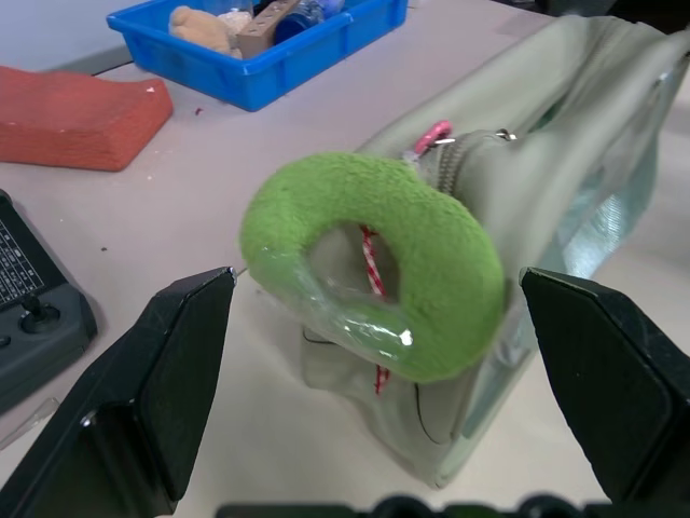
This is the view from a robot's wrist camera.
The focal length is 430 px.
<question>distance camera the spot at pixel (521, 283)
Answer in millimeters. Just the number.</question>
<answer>110</answer>
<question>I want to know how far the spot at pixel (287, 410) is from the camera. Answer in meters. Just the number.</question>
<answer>0.241</answer>
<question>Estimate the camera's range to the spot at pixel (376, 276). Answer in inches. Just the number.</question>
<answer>4.7</answer>
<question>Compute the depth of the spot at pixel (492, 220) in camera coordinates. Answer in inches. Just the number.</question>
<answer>4.6</answer>
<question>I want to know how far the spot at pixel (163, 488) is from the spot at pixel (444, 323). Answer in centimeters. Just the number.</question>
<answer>7.3</answer>
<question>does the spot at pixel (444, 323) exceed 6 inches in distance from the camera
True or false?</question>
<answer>False.</answer>
